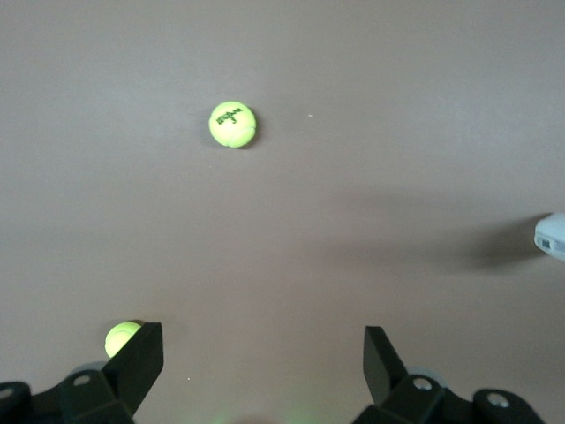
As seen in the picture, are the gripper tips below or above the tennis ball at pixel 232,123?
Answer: below
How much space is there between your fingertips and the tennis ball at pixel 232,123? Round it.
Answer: around 15 inches
